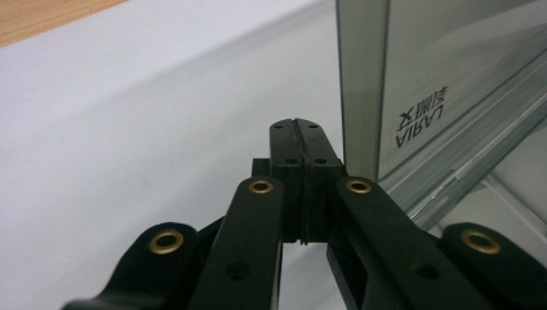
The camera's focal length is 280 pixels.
Can you tell how far the spot at pixel x=174, y=103 is from the camera? [inches] Digits only. -> 6.3
Give me the depth of the spot at pixel x=347, y=240. [inches] Digits only. -> 2.9
The spot at pixel x=385, y=221 is how far from the camera? [inches] Digits only. -> 2.5
how far between the spot at pixel x=385, y=221 and the spot at pixel x=320, y=63
[inches] Digits only. -> 5.4
Which sits closer to the camera, the spot at pixel x=320, y=63 or the spot at pixel x=219, y=165, in this frame? -> spot at pixel x=219, y=165
